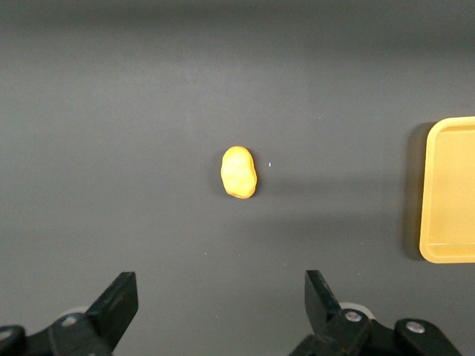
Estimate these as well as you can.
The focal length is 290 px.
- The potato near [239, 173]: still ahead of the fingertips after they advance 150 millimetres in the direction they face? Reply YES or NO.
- YES
